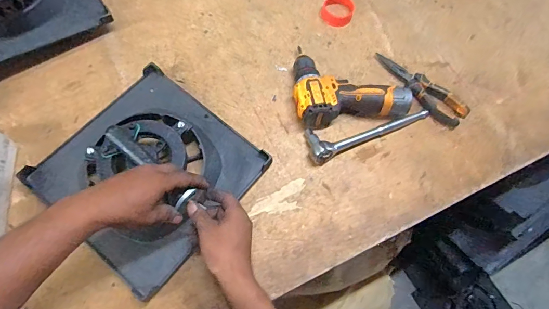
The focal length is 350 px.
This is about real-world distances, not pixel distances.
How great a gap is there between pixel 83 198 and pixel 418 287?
1261mm

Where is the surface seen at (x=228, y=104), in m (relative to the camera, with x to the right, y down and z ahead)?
(-0.087, -0.094, 0.664)

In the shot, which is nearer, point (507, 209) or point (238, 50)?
point (238, 50)

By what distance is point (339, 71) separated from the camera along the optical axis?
0.709 meters

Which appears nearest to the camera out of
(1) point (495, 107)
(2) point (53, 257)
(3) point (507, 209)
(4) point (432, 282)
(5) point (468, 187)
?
(2) point (53, 257)

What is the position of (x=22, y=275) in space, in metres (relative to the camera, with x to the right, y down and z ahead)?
(-0.245, 0.117, 0.339)

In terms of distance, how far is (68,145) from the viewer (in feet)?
1.979

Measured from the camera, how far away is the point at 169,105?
63.7cm

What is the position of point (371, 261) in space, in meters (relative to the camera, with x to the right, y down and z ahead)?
(0.266, 0.293, 0.955)

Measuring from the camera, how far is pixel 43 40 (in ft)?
2.170

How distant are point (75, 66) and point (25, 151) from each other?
0.610 ft

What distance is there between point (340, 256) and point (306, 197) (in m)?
0.112

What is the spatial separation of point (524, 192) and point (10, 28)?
1114 mm

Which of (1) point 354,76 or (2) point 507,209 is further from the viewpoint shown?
(2) point 507,209

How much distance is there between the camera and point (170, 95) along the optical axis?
64.4 cm

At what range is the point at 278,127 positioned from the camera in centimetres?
65.1

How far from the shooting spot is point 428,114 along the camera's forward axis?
65.7 centimetres

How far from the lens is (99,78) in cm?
67.5

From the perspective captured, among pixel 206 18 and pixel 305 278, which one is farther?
pixel 206 18

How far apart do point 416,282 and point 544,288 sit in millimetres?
520

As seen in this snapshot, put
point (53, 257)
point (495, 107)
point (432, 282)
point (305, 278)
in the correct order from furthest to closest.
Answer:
point (432, 282) > point (495, 107) > point (305, 278) > point (53, 257)

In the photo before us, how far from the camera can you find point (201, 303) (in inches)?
21.58
